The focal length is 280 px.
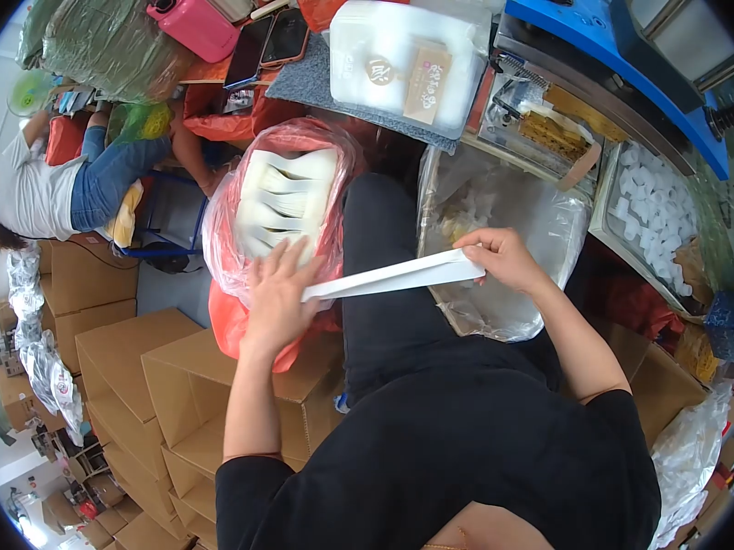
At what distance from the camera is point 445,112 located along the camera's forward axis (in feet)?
0.983

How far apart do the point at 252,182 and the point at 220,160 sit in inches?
34.73

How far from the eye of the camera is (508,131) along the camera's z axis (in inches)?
11.97

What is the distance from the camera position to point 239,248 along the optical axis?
0.455m

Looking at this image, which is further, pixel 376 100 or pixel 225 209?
pixel 225 209

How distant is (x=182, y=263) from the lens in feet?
3.540

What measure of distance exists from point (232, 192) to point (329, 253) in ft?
0.756

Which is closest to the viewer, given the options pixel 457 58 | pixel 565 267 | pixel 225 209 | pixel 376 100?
pixel 457 58

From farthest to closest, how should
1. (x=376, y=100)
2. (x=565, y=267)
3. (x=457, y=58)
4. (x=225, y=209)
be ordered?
1. (x=225, y=209)
2. (x=565, y=267)
3. (x=376, y=100)
4. (x=457, y=58)

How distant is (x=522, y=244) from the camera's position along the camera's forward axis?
315 millimetres

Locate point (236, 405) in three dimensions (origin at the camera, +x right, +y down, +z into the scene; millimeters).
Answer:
(-165, 167, 304)

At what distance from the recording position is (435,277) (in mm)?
376

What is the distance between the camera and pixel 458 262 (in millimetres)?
368

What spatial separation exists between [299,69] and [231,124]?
40.3 centimetres

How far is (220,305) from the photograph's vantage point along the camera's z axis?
0.509 metres

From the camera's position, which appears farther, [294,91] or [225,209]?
[225,209]

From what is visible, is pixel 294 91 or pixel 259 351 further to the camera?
pixel 294 91

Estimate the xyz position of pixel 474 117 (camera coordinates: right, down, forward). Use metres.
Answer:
(0.145, -0.212, 0.318)

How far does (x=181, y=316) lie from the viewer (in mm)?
1246

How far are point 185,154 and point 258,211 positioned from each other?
60.4cm

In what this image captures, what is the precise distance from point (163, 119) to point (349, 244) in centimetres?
58.5

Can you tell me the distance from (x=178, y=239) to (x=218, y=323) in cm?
100.3

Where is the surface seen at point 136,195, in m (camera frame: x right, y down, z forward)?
(-0.773, -0.263, 0.684)
